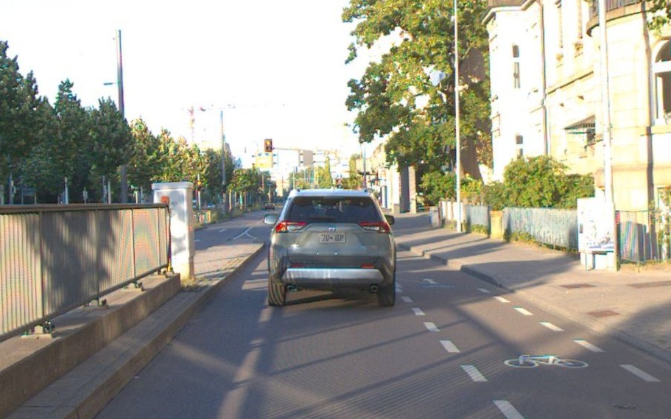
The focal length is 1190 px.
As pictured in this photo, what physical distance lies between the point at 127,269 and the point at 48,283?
406 centimetres

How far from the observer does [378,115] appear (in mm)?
63750

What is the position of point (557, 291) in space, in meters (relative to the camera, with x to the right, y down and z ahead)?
(3.63, 1.29, 19.47)

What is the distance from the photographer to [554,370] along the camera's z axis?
36.4ft

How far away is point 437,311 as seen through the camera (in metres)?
17.1

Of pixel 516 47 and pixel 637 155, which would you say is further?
pixel 516 47

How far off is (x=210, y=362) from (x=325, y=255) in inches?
186

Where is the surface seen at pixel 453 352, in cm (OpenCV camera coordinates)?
(123, 142, 1245)

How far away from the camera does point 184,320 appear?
47.3ft

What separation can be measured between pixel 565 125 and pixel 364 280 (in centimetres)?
3342

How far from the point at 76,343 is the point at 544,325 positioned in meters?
7.25

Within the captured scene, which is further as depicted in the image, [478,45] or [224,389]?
[478,45]

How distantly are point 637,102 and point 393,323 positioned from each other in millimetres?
14407

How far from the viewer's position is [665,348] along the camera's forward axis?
12.2m

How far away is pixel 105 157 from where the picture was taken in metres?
54.6

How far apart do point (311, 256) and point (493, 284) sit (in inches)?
299

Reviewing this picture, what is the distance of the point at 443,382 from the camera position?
10.4 metres

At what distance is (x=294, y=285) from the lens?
16.1 metres

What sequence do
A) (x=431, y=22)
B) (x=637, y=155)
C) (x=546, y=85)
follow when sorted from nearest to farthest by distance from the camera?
(x=637, y=155) < (x=546, y=85) < (x=431, y=22)

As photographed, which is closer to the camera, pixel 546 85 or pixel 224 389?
pixel 224 389

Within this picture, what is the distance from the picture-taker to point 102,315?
11.7m

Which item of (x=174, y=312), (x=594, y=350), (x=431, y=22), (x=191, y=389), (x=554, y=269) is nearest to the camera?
(x=191, y=389)

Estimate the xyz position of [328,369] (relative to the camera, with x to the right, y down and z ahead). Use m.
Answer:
(-0.06, 1.44, 11.23)
